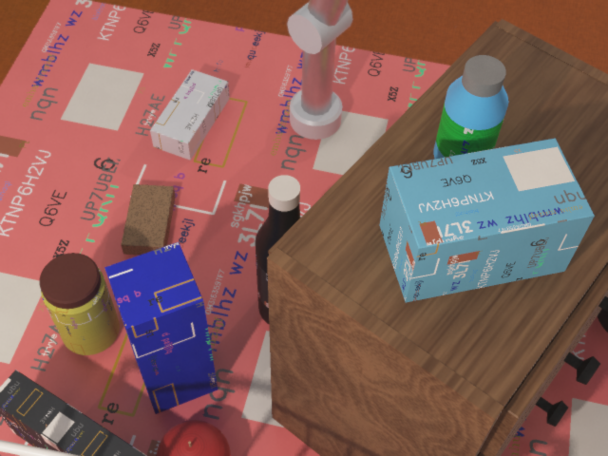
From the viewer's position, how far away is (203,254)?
3.372 feet

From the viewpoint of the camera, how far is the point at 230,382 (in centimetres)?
93.7

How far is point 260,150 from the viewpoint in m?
1.12

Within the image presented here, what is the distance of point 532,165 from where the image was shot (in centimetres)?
60.2

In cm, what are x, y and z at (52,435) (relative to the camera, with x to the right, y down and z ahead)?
(-23.7, 19.6, 80.5)

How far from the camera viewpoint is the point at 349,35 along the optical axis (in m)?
2.39

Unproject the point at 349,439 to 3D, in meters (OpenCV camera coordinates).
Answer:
(0.042, 0.198, 0.799)

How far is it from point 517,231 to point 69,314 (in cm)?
48.8

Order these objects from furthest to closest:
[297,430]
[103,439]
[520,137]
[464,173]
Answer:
[297,430], [103,439], [520,137], [464,173]

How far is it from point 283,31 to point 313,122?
1.36 meters

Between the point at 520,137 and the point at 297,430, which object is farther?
the point at 297,430

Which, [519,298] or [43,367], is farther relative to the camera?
[43,367]

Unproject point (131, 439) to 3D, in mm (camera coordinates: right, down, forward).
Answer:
(-182, 223, 899)

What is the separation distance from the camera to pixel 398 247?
61.5cm

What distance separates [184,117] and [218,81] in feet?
0.25

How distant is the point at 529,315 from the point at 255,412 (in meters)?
0.39

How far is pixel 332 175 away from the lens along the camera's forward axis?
1.10 meters

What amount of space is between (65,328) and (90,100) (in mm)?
388

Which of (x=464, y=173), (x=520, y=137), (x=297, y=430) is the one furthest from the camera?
(x=297, y=430)

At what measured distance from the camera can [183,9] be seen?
2.44 metres

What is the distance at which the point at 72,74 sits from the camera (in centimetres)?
118.6

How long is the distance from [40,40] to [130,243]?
398 millimetres

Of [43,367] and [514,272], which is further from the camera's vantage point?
[43,367]
